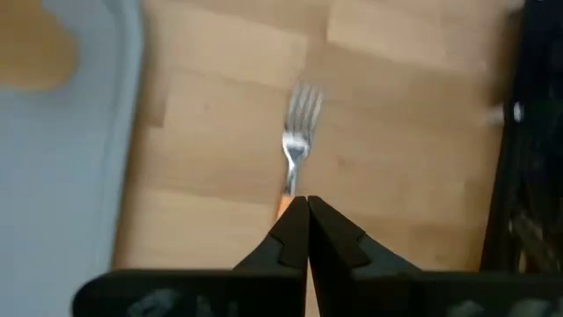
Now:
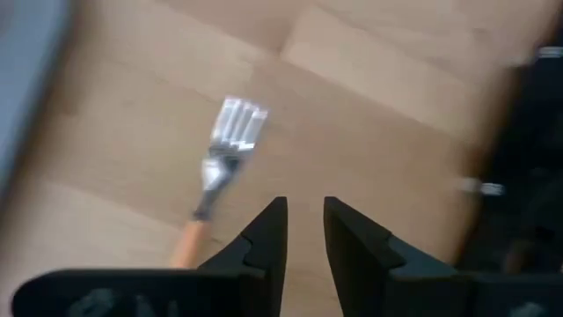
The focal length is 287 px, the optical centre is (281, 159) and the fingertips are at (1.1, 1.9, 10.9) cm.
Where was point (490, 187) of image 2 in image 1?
[517, 108]
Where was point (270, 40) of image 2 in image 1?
[314, 27]
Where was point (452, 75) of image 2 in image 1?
[460, 25]
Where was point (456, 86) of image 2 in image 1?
[465, 32]
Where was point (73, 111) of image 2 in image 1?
[158, 123]
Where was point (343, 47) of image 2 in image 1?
[373, 19]
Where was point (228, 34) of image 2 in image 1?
[277, 28]
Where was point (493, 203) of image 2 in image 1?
[518, 125]
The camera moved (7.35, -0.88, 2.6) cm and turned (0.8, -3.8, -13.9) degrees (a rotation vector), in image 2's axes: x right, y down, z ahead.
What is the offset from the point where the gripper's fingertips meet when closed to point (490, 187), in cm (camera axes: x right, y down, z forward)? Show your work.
In image 1: (517, 108)
Lens distortion: small
With the camera's turn undone = (517, 108) rotated by (-0.8, 3.8, 13.9) degrees = (556, 173)
Shift in x = 556 - 490 = 66 px
Pixels from centre = 556 - 281 = 275 px
Depth = (focal length · move right - pixels from centre · move ahead) / shift = (287 · 7.35 - 275 · 2.6) / 66 = (2109.45 - 715) / 66 = 1394.45 / 66 = 21.1 cm
Right of the camera ≈ 15.6 cm
Down from the camera ≈ 2.1 cm
From the fingertips = (right, down, depth) - fingertips = (15.6, 2.1, 21.1) - (1.1, 1.9, 10.9) = (14.5, 0.2, 10.2) cm
Is that point where the fingertips would close? no
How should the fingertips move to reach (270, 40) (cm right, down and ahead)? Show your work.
In image 1: (314, 27)
Lens distortion: small
With the camera's turn undone = (314, 27) rotated by (-0.8, 3.8, 13.9) degrees = (364, 44)
Shift in x = 364 - 270 = 94 px
Pixels from centre = 364 - 281 = 83 px
Depth = (focal length · move right - pixels from centre · move ahead) / shift = (287 · 7.35 - 83 · 2.6) / 94 = (2109.45 - 215.8) / 94 = 1893.65 / 94 = 20.1 cm
Right of the camera = (x - centre x) · depth / focal length = (270 - 281) · 20.1 / 287 = -0.8 cm
Down from the camera = (y - centre y) · depth / focal length = (40 - 159) · 20.1 / 287 = -8.3 cm
From the fingertips = (right, down, depth) - fingertips = (-0.8, -8.3, 20.1) - (1.1, 1.9, 10.9) = (-1.9, -10.2, 9.2) cm
Is that point where the fingertips would close? no
